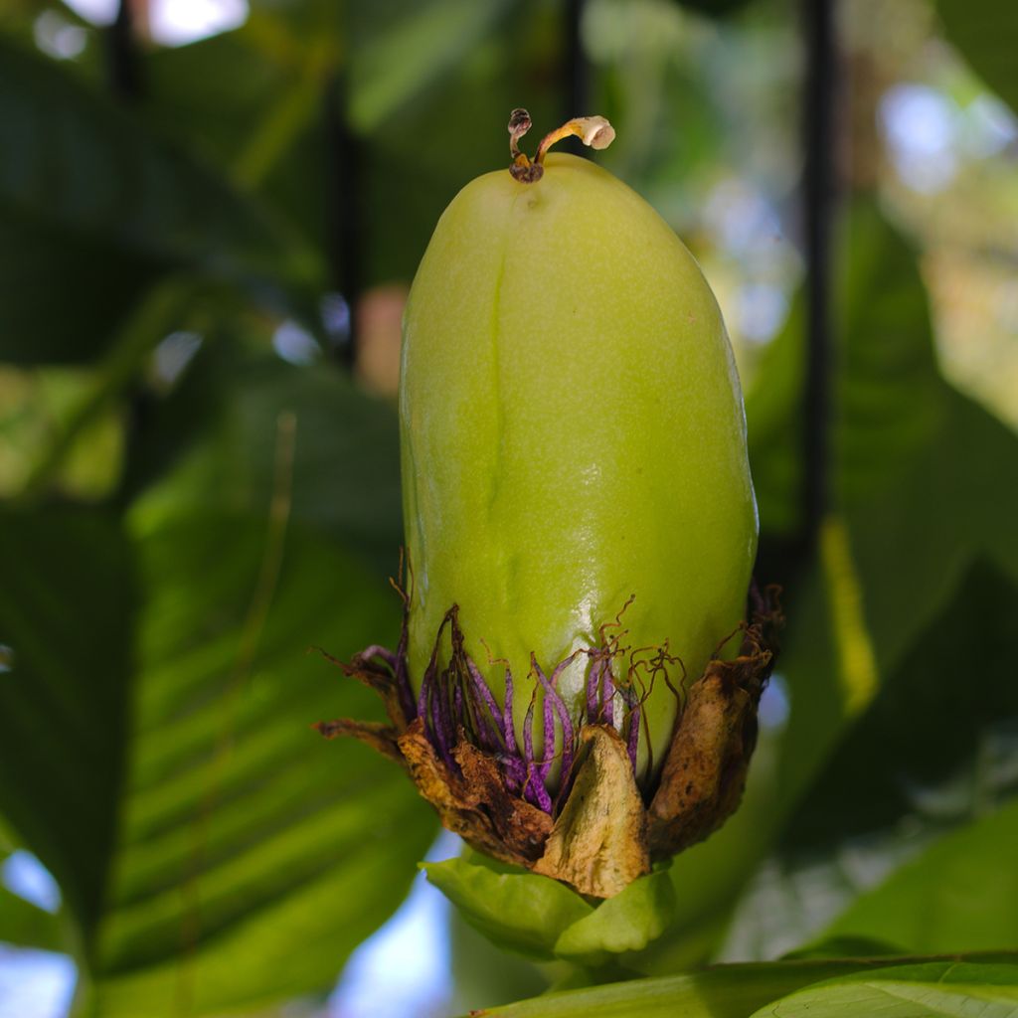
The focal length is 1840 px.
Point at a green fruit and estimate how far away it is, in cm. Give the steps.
Pixel: (568, 439)
Opposite edges: (548, 160), (639, 770)
Size in the image = sqrt((639 - 548)**2 + (770 - 160)**2) = 617 px
Actual size ~ 10.8 cm
Depth = focal length * actual size / size in the image = 1840 * 10.8 / 617 = 32.2 cm
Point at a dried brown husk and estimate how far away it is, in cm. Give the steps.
Pixel: (595, 778)
Opposite edges: (323, 734), (751, 755)
Size in the image = sqrt((751 - 323)**2 + (755 - 734)**2) = 429 px
Actual size ~ 7.7 cm
Depth = focal length * actual size / size in the image = 1840 * 7.7 / 429 = 33.0 cm
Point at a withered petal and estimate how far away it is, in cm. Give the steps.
Pixel: (598, 820)
Opposite edges: (593, 894), (608, 727)
Size in the image = sqrt((608 - 593)**2 + (894 - 727)**2) = 168 px
Actual size ~ 3.0 cm
Depth = focal length * actual size / size in the image = 1840 * 3.0 / 168 = 32.9 cm
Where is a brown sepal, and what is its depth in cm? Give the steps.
Pixel: (715, 741)
Opposite edges: (666, 857), (775, 591)
Size in the image = sqrt((775 - 666)**2 + (857 - 591)**2) = 287 px
Actual size ~ 5.2 cm
Depth = focal length * actual size / size in the image = 1840 * 5.2 / 287 = 33.3 cm
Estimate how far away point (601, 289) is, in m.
0.315
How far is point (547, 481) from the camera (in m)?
0.320
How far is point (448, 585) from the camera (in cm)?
33.1
